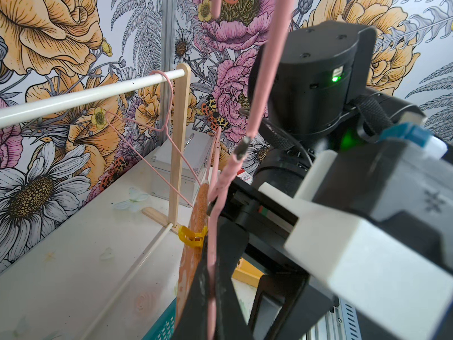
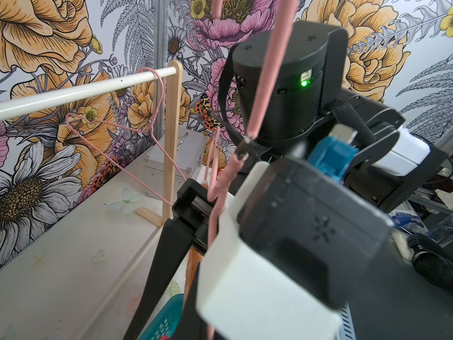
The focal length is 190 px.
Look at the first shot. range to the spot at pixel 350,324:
0.542 meters
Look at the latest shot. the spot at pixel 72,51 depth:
0.426 meters
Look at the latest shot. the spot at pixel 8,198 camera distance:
0.401 meters
